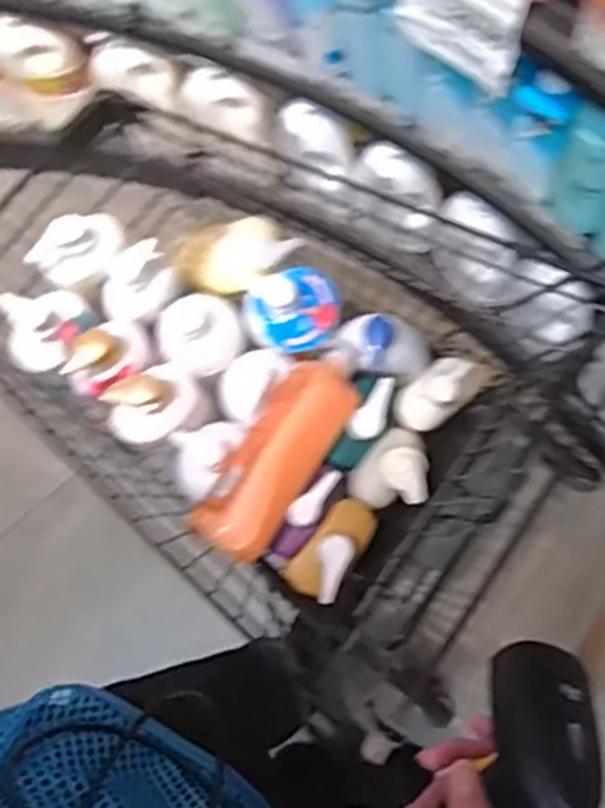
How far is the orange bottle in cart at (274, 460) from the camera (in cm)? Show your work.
Edges: (339, 362), (217, 549)
Physical size ≈ 23.4 cm
Size in pixels = √((339 - 217)² + (549 - 362)²) = 223 px
Focal length ≈ 780 px
Depth = focal length · physical size / size in pixels = 780 · 23.4 / 223 = 81.8 cm
